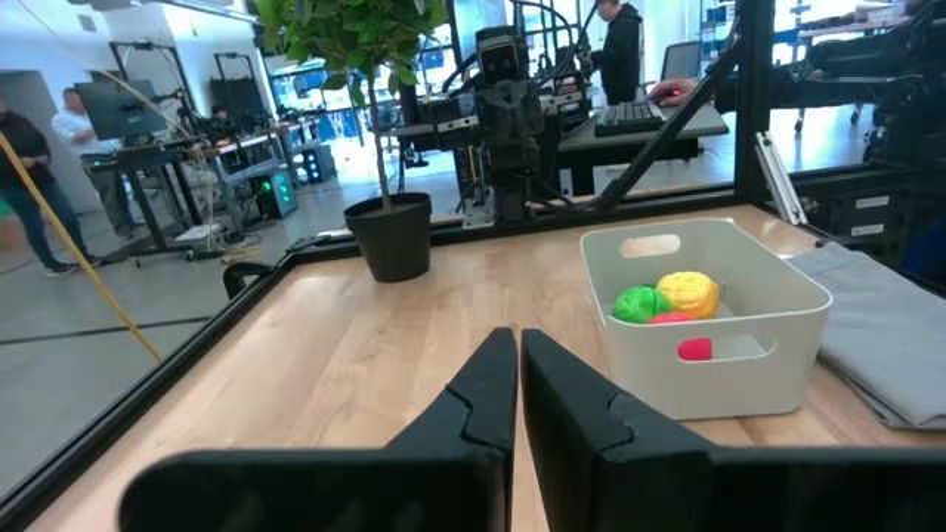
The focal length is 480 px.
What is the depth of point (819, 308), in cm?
30.0
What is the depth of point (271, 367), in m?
0.484
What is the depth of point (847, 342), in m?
0.357
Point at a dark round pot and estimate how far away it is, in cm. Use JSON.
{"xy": [392, 234], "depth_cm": 61.3}
